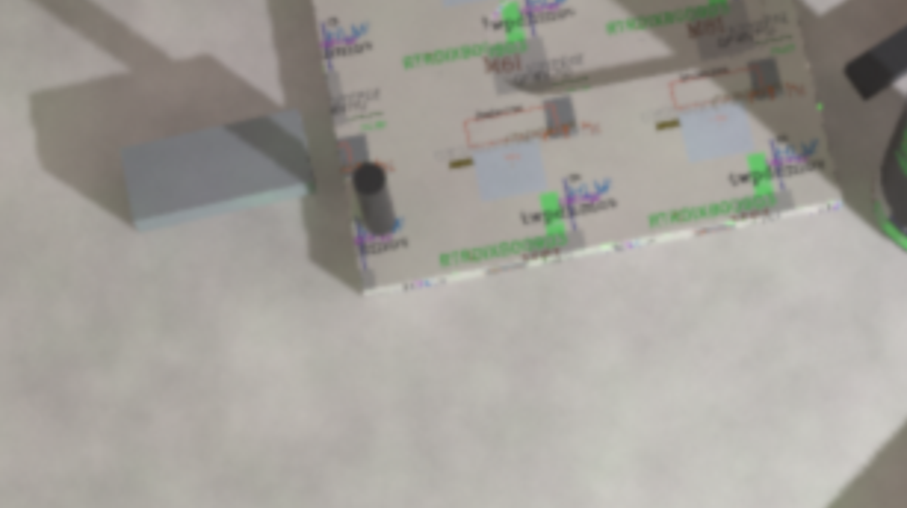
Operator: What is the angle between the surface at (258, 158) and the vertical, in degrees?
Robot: Approx. 90 degrees.
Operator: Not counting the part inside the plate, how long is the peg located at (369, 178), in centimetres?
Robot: Approx. 6.3 cm.
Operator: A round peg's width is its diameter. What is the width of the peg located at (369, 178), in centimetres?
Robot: Approx. 1.4 cm.
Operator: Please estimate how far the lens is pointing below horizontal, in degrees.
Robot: Approx. 75 degrees.
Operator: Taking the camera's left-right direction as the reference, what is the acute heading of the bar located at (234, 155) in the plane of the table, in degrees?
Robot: Approx. 13 degrees.
